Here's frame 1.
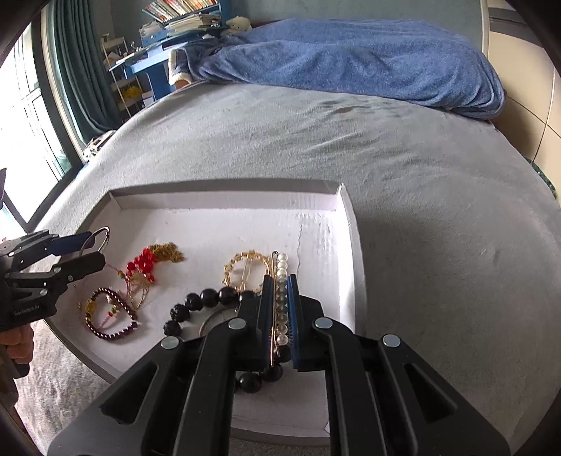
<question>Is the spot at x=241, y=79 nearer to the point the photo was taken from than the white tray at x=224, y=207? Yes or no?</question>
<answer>No</answer>
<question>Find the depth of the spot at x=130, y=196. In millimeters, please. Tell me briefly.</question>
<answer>Looks like 224mm.</answer>
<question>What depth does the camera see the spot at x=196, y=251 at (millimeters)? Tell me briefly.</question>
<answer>Maybe 186mm.</answer>
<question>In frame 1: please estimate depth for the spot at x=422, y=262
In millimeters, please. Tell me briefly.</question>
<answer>Maybe 159mm.</answer>
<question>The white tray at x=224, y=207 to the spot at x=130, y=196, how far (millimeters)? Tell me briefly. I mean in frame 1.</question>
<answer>~134mm</answer>
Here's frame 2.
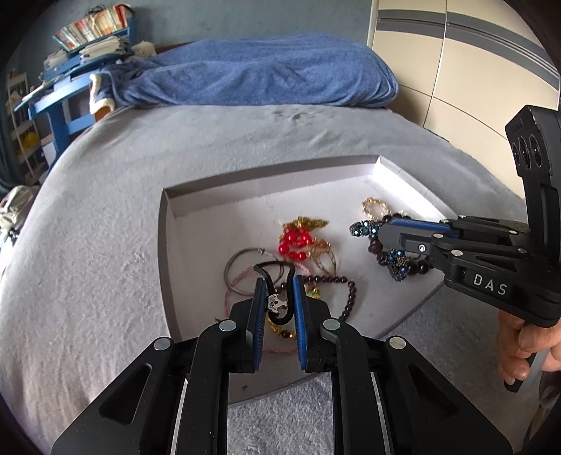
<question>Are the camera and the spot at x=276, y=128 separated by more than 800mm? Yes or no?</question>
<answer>No</answer>
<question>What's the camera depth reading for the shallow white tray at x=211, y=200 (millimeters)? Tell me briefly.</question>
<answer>Looks like 213mm.</answer>
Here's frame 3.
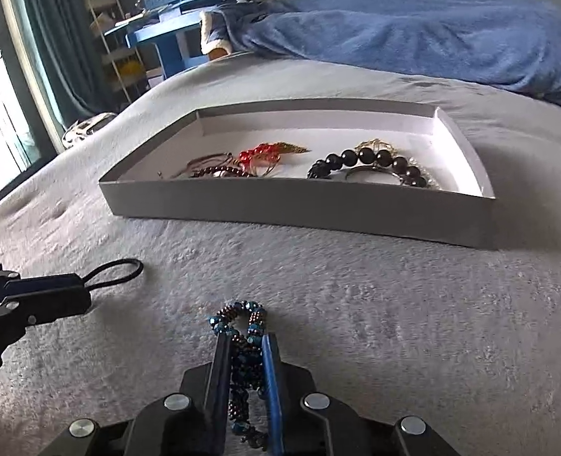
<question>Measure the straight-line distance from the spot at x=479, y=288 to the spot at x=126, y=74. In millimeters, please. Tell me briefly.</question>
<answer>That's roughly 2339mm.</answer>
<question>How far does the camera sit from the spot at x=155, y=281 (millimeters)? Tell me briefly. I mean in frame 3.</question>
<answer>174mm, roughly.</answer>
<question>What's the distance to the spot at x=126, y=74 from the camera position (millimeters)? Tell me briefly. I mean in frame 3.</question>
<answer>Depth: 1809mm.</answer>
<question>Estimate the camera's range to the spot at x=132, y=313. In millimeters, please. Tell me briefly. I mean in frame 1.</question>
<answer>Roughly 143mm.</answer>
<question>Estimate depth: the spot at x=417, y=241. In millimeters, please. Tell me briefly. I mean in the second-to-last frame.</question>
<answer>Somewhere near 124mm.</answer>
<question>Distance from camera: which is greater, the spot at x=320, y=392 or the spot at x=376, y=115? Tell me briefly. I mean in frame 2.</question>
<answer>The spot at x=376, y=115 is farther.</answer>
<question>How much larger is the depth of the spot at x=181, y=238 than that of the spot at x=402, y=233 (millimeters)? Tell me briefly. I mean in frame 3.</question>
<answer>The gap is 27mm.</answer>
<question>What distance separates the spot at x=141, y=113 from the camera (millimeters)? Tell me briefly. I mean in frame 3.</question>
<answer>I'd estimate 540mm.</answer>
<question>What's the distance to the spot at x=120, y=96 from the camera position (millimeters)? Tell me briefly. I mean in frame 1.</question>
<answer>I'd estimate 1276mm.</answer>
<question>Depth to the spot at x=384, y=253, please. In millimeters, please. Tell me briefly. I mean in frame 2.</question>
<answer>About 176mm.</answer>
